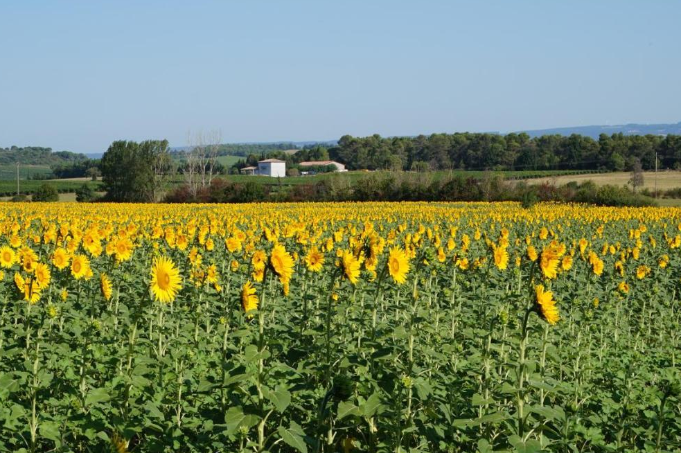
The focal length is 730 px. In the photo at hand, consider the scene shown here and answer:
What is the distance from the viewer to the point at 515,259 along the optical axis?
45.4ft

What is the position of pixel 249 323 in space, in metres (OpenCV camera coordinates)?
(-1.13, 1.21, 8.94)

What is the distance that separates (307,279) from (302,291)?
36cm

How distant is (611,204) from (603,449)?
3918 centimetres

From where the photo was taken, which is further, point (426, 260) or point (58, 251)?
point (58, 251)

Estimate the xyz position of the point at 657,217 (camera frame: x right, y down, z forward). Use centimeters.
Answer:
(1232, -32, 2913)

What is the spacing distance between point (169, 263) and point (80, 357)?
1668 millimetres

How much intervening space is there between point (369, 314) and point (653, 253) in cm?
1141

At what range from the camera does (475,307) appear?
9.23 m

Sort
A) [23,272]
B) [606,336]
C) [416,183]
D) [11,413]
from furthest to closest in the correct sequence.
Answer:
1. [416,183]
2. [606,336]
3. [23,272]
4. [11,413]

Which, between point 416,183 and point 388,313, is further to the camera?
point 416,183

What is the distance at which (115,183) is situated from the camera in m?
68.7

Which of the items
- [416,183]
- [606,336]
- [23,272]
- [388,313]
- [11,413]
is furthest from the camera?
[416,183]

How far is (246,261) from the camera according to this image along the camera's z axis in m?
11.2

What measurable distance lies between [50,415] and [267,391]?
2070mm

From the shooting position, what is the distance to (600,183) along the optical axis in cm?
6851

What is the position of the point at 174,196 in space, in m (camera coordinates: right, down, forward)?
(-14.25, -2.59, 61.90)

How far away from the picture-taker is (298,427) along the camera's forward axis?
409cm

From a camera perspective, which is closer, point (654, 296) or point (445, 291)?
point (445, 291)

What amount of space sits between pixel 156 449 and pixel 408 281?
5314 millimetres

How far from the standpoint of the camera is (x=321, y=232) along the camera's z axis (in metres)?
16.6

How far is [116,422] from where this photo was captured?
14.7ft

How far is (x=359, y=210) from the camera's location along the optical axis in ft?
113
